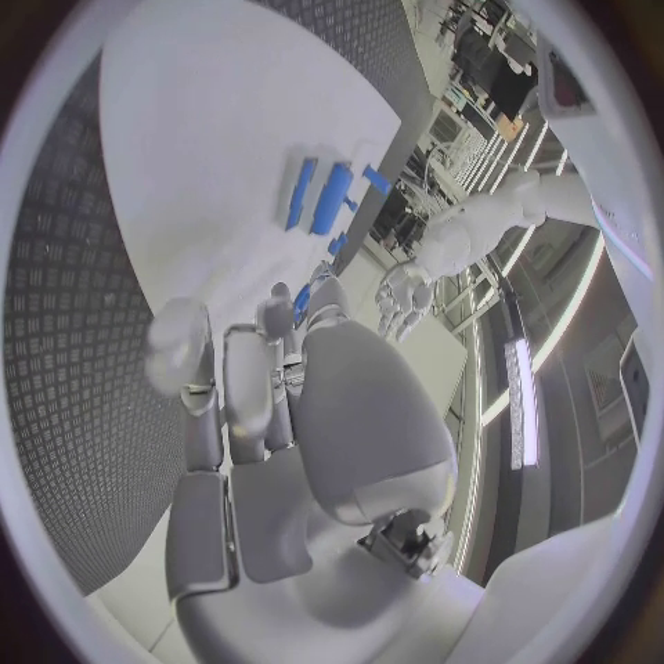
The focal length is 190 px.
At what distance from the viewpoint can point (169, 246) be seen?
7.4 cm

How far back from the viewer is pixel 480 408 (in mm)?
1463

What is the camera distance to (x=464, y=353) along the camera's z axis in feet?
4.057

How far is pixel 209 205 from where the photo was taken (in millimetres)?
83

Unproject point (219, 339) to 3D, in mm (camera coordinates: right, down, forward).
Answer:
(-109, 7, 174)

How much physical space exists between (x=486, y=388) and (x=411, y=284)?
6.902ft

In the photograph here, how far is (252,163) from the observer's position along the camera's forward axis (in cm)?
9.0

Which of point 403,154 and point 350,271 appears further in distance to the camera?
point 350,271

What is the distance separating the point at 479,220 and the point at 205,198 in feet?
1.460

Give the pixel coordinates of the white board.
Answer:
[235, 125]

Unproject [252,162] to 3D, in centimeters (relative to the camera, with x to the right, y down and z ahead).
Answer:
(-4.4, -8.1, 9.0)

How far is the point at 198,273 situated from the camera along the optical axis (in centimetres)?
10.5

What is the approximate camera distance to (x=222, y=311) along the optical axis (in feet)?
0.511

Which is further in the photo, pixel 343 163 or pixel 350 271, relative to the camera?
pixel 350 271

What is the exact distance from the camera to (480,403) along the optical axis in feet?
4.894

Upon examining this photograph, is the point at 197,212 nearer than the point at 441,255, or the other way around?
the point at 197,212

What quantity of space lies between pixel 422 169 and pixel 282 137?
81.7cm

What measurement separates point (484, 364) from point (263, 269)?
2445 mm
